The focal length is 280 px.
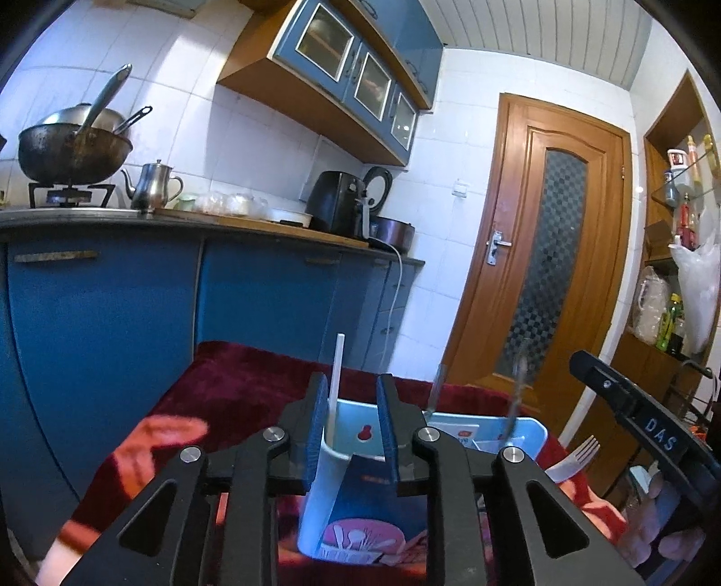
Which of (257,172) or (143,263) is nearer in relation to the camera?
(143,263)

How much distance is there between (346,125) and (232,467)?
51.16 inches

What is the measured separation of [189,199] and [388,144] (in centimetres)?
98.5

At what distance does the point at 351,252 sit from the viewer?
2.908 feet

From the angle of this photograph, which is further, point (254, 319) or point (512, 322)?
point (512, 322)

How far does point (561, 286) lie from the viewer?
114.1cm

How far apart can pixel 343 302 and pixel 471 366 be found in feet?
2.88

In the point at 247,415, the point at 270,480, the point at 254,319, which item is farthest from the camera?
the point at 254,319

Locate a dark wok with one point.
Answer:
[75,151]

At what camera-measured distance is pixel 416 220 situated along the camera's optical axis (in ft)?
4.93

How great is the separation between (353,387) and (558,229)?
137.1 cm

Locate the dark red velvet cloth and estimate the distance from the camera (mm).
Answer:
[252,384], 351 mm

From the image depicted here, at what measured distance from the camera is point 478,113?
1.22 metres

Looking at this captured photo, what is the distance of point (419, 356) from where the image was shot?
1573 millimetres

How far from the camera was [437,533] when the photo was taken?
4.4cm

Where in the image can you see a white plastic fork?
[576,458]

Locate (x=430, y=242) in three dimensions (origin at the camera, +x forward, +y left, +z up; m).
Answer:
(1.480, -0.424, 0.368)

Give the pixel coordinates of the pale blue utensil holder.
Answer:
(531, 428)

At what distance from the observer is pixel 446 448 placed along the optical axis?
6.9 centimetres

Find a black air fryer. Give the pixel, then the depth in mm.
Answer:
(337,200), 1071 mm

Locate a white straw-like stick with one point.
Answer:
(335, 384)

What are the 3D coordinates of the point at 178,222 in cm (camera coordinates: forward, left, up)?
(37.2, 28.6, 14.0)

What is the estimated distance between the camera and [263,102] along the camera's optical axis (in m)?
0.87
